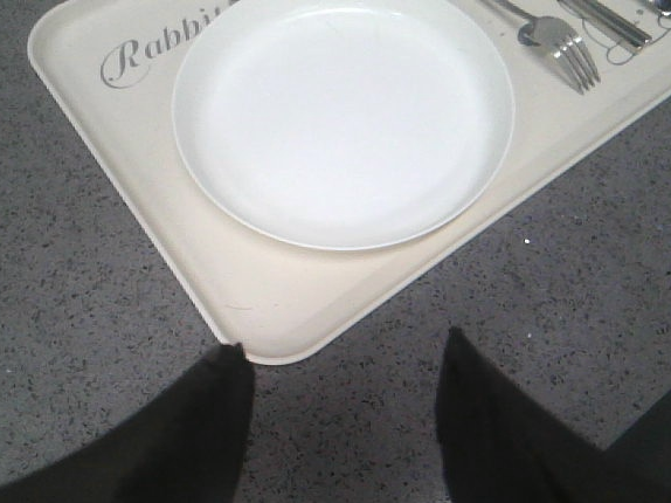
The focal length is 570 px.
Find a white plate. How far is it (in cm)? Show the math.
Pixel: (340, 123)
Edges: (174, 125), (512, 125)
Span in the image = 512 - 174 = 338 px
True span ≈ 18.2 cm
Depth = focal length · true span / span in the image = 570 · 18.2 / 338 = 30.7 cm
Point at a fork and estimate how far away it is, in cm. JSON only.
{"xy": [546, 32], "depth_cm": 35.0}
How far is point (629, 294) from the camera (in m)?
0.287
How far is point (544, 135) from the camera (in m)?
0.326
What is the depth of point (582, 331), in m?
0.279
